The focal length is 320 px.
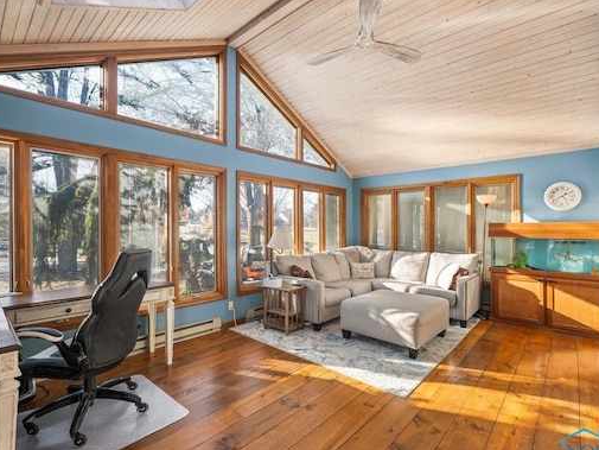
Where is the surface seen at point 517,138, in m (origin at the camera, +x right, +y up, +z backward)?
(3.06, 1.21, -4.39)

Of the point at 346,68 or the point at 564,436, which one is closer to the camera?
the point at 564,436

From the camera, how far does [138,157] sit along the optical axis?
11.7 ft

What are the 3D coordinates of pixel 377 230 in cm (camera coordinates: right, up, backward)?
(160, -13, -644)

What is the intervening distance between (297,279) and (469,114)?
319 centimetres

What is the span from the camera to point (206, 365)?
3.06m

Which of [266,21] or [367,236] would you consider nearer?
[266,21]

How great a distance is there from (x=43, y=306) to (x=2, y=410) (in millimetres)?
1137

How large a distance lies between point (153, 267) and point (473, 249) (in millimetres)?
4768

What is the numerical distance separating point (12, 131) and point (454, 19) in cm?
418

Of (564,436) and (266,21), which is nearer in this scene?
(564,436)

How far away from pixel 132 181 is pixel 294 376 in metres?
2.71

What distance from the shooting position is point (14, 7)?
2.27 metres

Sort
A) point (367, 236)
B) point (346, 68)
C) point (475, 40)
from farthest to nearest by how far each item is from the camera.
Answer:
1. point (367, 236)
2. point (346, 68)
3. point (475, 40)

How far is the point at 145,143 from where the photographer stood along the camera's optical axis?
363 centimetres

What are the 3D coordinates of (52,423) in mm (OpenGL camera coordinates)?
(-1668, -1345, -2174)

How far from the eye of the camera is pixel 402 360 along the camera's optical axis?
122 inches

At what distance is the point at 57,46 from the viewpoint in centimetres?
301

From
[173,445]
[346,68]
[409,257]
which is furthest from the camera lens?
[409,257]

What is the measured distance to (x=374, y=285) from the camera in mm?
5131

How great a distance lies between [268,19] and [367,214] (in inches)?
156

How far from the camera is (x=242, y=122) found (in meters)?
4.77

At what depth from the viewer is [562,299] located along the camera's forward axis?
3.88m
